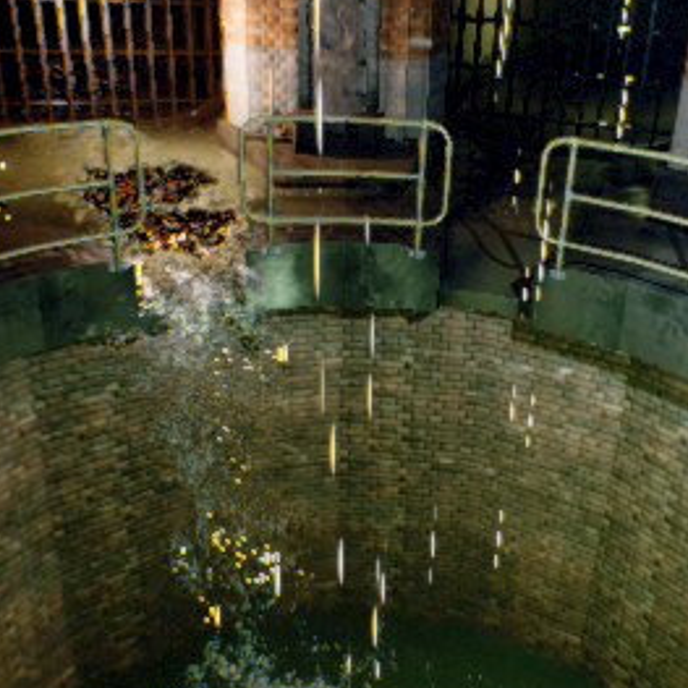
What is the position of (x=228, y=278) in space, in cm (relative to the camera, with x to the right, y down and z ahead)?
(-112, -67, 873)

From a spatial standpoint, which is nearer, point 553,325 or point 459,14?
point 553,325

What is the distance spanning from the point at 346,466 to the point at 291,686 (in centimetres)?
340

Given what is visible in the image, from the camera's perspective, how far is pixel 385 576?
10.5 meters

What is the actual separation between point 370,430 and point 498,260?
2432mm

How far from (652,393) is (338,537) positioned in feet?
14.2

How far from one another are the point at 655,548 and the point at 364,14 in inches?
286

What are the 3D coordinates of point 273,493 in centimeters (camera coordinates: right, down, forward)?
(-76, 173, 987)

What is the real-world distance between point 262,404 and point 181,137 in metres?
5.48

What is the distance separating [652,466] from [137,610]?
5.88 meters

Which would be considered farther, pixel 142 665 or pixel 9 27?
pixel 9 27

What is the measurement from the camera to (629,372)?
8.15 meters

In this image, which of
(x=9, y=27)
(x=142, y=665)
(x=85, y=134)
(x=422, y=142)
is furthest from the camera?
(x=9, y=27)

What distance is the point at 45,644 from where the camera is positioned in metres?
9.03

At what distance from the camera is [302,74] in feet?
36.2

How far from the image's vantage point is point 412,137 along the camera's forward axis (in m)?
11.4

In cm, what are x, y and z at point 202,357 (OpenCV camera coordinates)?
(-142, 14, 897)

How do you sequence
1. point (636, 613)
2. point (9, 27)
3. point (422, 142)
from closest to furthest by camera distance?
point (422, 142) → point (636, 613) → point (9, 27)

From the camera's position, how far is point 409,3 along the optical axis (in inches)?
415

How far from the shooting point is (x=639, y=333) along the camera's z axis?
7.57 meters

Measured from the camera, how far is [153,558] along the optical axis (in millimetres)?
9588

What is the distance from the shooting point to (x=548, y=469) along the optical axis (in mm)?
9075
